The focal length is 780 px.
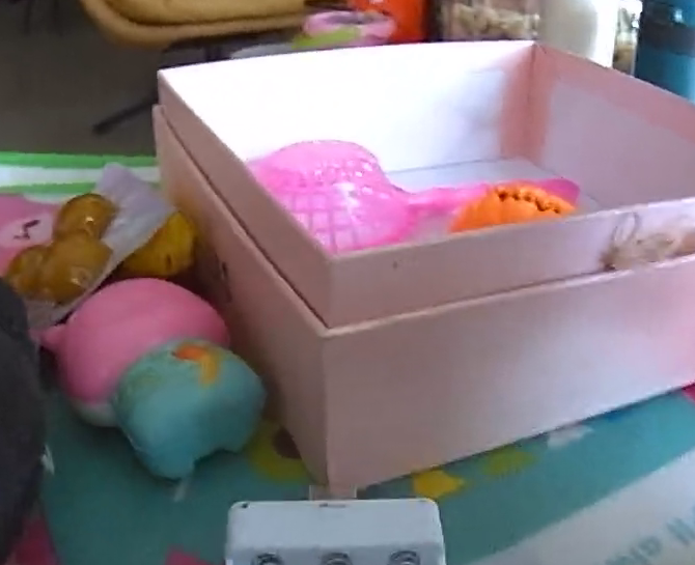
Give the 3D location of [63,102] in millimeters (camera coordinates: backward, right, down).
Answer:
(-2463, -944, -635)

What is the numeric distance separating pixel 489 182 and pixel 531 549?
231 millimetres

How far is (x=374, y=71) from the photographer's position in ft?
1.157

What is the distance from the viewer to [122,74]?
2.714m

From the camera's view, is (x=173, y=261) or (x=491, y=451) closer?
(x=491, y=451)

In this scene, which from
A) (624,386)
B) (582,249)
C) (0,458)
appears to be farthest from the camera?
(624,386)

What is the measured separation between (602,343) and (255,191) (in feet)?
0.335

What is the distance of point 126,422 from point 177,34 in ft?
5.722

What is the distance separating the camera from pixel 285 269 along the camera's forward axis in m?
0.189

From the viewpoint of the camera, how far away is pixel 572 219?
18.6 centimetres

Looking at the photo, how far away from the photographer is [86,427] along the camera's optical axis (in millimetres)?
216

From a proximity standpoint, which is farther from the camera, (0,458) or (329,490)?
(329,490)

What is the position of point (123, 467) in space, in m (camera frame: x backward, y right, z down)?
(-0.201, -0.061, 0.049)

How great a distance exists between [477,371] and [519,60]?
0.791ft

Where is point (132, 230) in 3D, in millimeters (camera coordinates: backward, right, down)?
(-253, -71, -19)

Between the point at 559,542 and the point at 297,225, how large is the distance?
0.327 ft

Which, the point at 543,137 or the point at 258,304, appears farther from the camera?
the point at 543,137

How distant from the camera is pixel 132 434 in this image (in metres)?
0.188

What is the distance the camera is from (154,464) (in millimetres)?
189

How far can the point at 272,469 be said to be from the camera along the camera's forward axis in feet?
0.661

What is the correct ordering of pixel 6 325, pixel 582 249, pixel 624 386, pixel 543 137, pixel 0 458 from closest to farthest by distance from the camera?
pixel 0 458 < pixel 6 325 < pixel 582 249 < pixel 624 386 < pixel 543 137

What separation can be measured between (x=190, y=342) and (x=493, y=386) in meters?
0.080

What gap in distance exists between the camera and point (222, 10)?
69.34 inches
